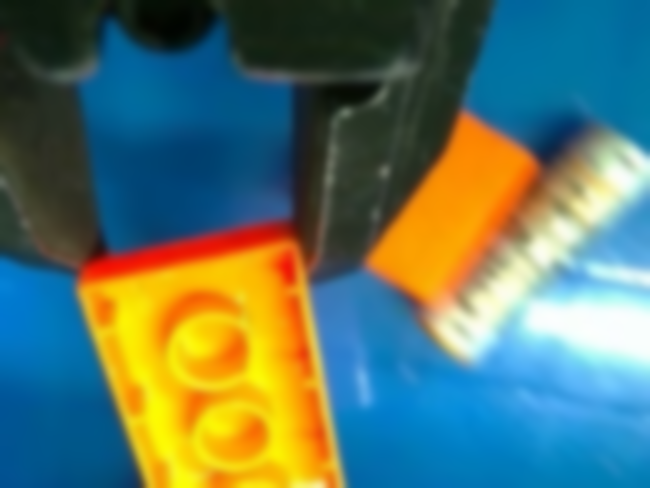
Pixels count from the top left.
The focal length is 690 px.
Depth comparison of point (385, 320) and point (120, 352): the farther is point (385, 320).
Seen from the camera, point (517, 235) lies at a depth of 117 mm.
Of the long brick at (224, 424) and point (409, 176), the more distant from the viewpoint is the long brick at (224, 424).
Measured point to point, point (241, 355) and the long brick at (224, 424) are 15 mm apart.
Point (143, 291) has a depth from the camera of 99 mm.
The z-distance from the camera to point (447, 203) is 113 mm.
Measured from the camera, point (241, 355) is 104 mm away.
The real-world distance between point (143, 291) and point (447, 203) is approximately 50 mm.
